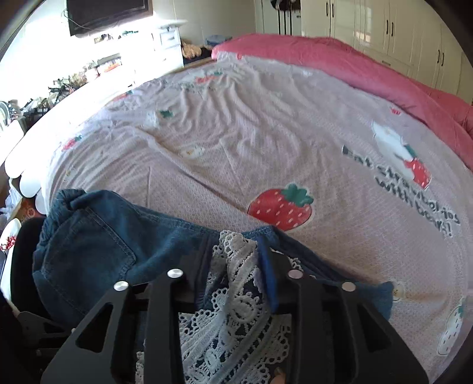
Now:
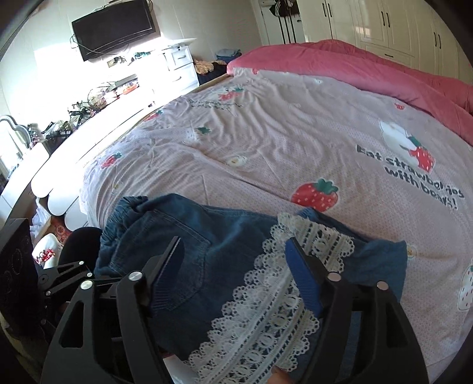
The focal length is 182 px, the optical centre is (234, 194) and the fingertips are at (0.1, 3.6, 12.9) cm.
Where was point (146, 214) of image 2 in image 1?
[76, 213]
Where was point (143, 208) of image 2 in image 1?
[76, 205]
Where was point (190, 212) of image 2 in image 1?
[118, 216]
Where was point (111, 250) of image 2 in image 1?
[44, 253]
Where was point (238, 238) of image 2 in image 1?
[165, 257]
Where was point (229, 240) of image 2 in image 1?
[155, 259]
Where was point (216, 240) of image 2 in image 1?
[143, 256]
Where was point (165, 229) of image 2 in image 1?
[93, 234]
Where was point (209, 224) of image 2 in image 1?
[138, 233]
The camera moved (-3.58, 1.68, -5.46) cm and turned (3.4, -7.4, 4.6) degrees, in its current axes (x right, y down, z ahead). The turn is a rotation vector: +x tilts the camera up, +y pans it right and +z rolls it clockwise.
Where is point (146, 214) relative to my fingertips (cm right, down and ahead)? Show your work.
Same point in image 1: (76, 213)
Lens distortion: too large to triangulate
Depth: about 21.4 cm
Right of the camera: about -11.4 cm
Down from the camera: about 2.6 cm
Offset = (right, down, depth) - fingertips = (-11.4, 2.6, 21.4) - (0.1, 3.6, 12.9) = (-11.5, -1.0, 8.5) cm
Between the fingers? no
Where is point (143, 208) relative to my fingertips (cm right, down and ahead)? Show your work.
Same point in image 1: (76, 205)
Lens distortion: too large to triangulate
Depth: about 22.0 cm
Right of the camera: about -12.2 cm
Down from the camera: about 1.9 cm
Offset = (right, down, depth) - fingertips = (-12.2, 1.9, 22.0) - (0.1, 3.6, 12.9) = (-12.3, -1.7, 9.1) cm
Between the fingers? no
